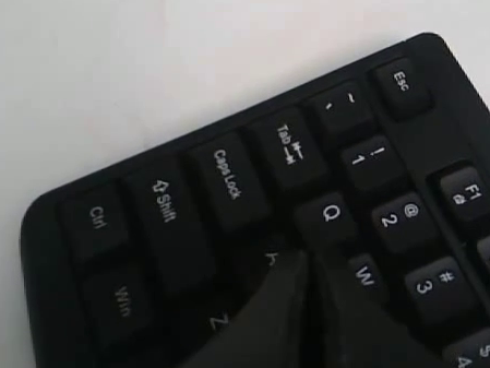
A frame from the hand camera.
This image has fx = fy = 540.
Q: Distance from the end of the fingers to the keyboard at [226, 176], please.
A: 50 millimeters
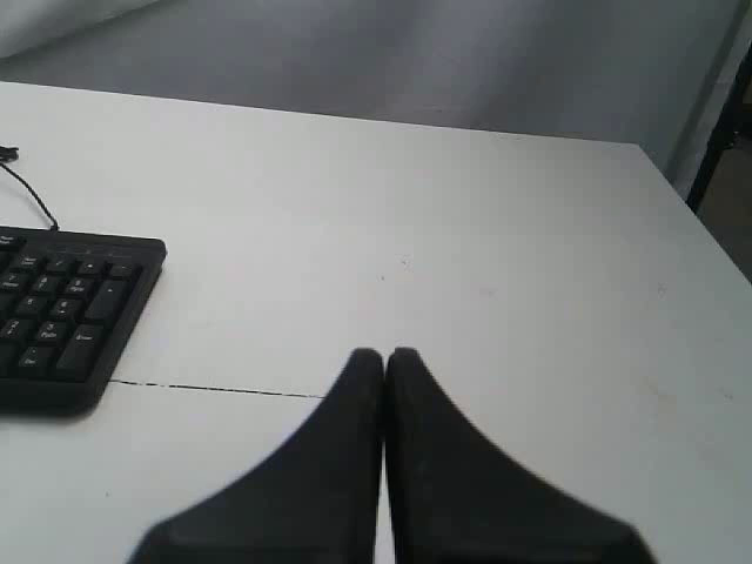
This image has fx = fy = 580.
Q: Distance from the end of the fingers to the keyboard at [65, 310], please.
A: 284 millimeters
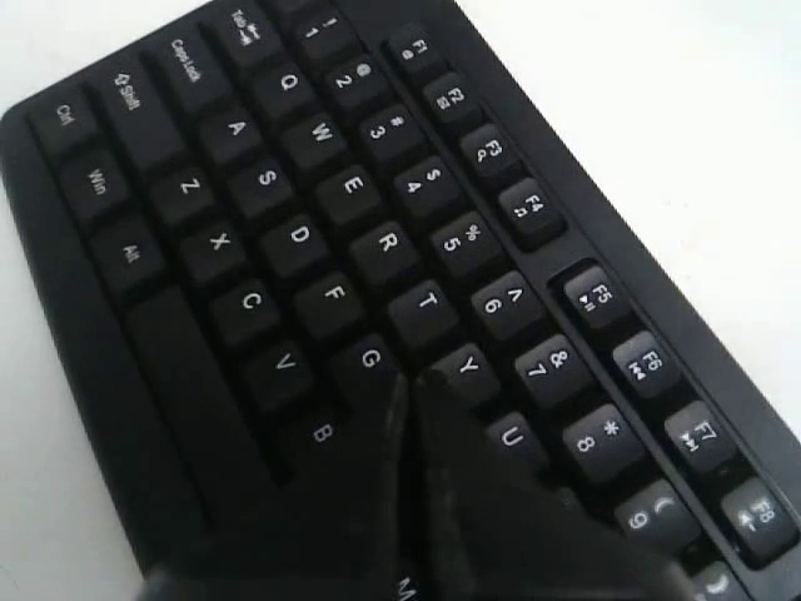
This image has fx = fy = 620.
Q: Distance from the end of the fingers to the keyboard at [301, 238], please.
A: 65 millimeters
